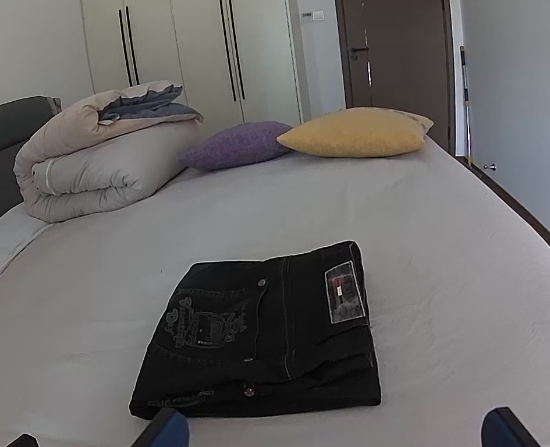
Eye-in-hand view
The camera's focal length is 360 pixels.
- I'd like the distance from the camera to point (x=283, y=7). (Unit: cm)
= 258.0
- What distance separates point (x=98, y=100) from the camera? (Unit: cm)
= 116.4
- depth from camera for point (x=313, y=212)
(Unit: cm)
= 74.6
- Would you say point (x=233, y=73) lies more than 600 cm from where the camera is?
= No
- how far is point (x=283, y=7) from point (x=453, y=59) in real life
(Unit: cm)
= 175.8
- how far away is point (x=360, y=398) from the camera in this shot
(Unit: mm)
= 284
